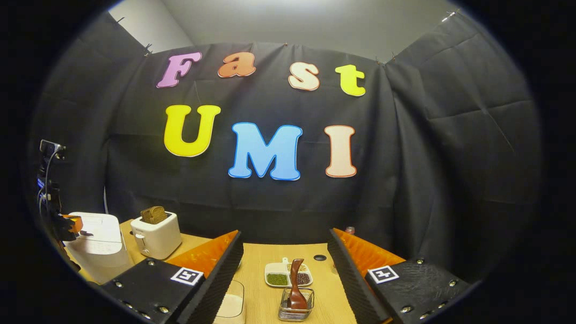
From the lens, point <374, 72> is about 1.030 m away.
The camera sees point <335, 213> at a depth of 0.844 m.
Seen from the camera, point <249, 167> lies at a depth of 0.843 m.
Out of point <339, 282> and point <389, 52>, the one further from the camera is point <389, 52>.
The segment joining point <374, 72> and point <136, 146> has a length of 1.750 m.
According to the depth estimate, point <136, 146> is 0.746 m from the camera.
